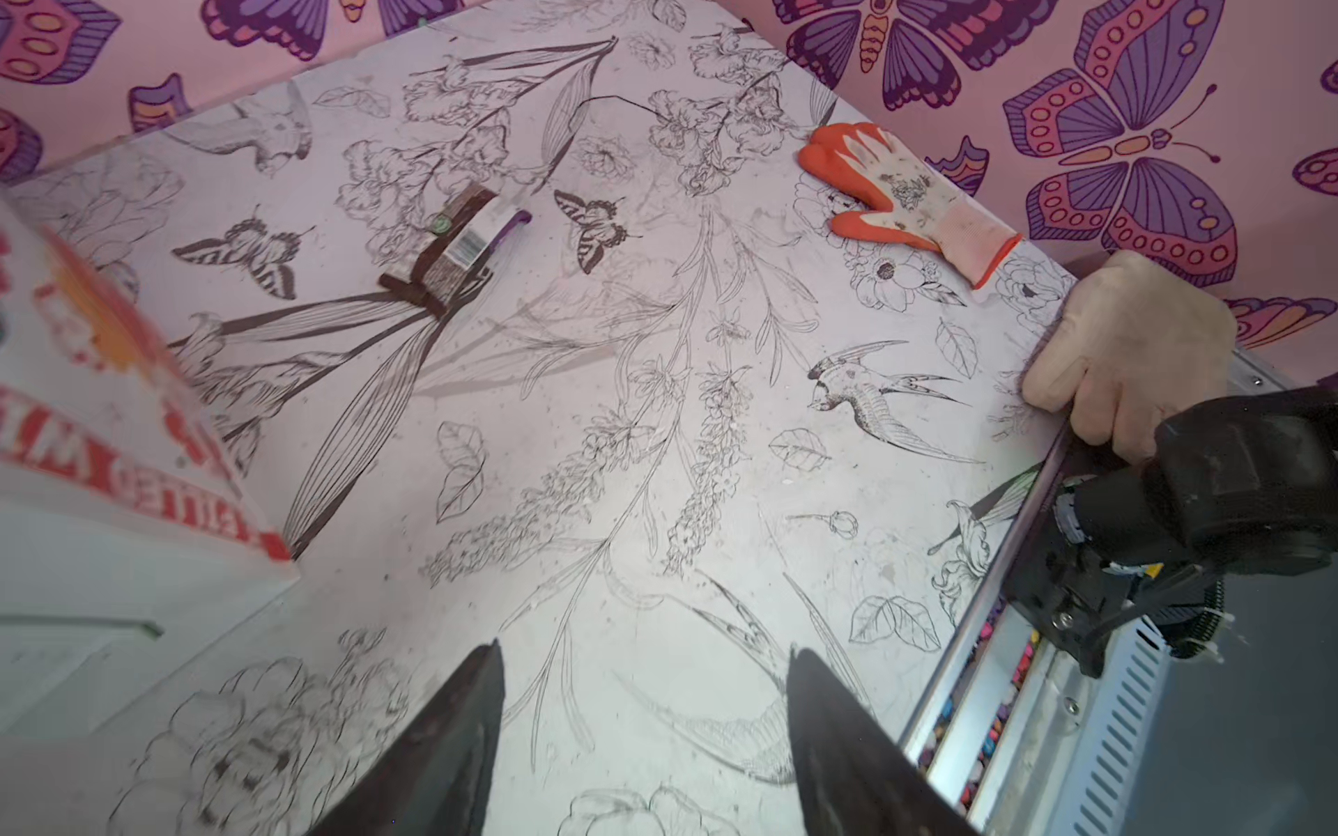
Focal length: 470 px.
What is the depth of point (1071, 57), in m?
0.45
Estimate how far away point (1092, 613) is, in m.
0.33
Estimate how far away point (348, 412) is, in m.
0.33
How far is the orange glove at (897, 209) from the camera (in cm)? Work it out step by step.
Actual size ≈ 21.7 cm
Opposite edges: (809, 141), (988, 280)
Apparent size = sqrt((988 - 809)^2 + (280 - 141)^2) = 227 px
Depth = focal length * actual size / apparent size = 470 * 21.7 / 227 = 44.9 cm
